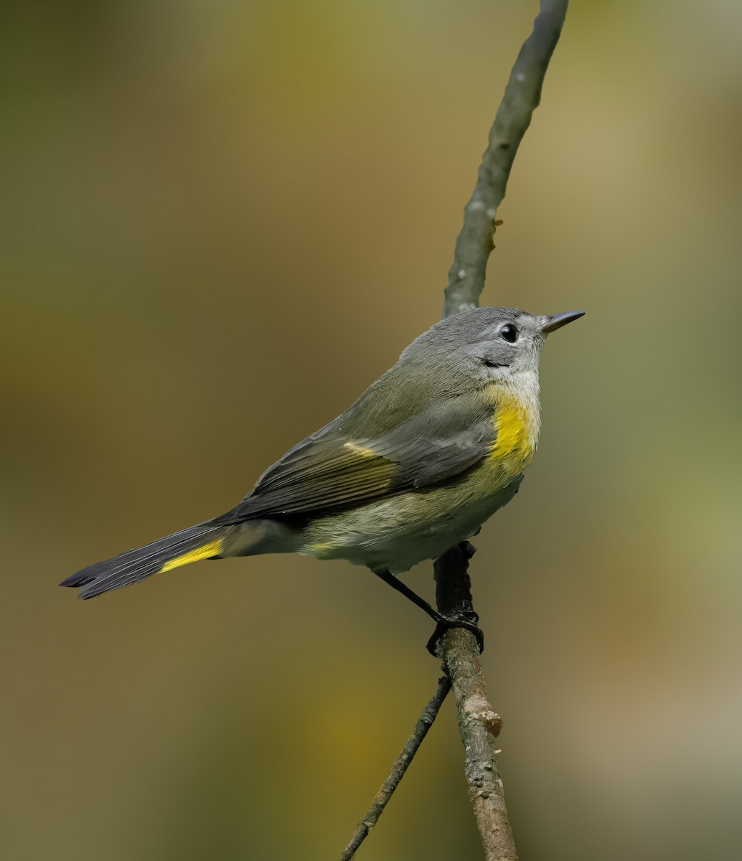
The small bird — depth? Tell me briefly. About 269 mm from the camera.
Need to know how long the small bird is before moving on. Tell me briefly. 124 mm end to end.
